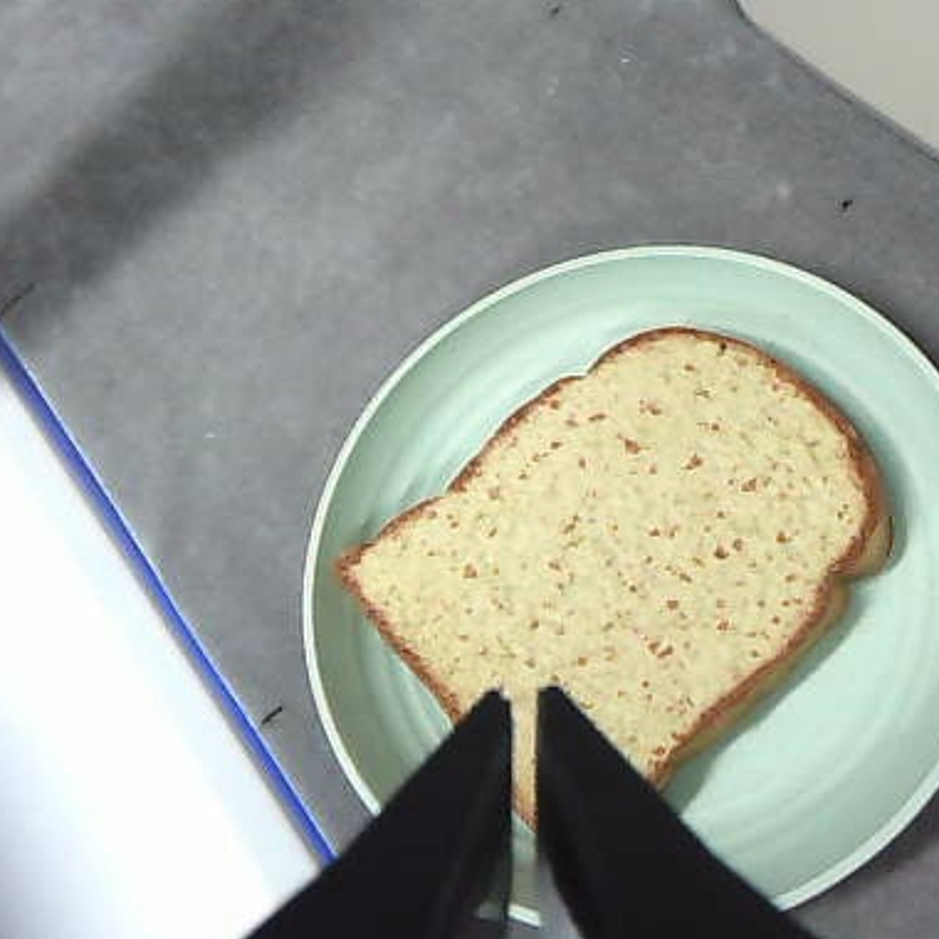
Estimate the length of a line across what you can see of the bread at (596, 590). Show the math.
Actual size ≈ 14.0 cm
Edge pixels: (449, 713), (826, 400)
Size in the image = sqrt((826 - 449)^2 + (713 - 400)^2) = 490 px
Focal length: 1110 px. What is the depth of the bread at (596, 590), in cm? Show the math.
Distance = focal length * actual size / size in the image = 1110 * 14.0 / 490 = 31.7 cm
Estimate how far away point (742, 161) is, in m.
0.38
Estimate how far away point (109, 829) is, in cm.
36.2
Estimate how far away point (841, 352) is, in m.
0.33
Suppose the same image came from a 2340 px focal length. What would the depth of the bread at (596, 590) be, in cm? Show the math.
Distance = focal length * actual size / size in the image = 2340 * 14.0 / 490 = 66.9 cm
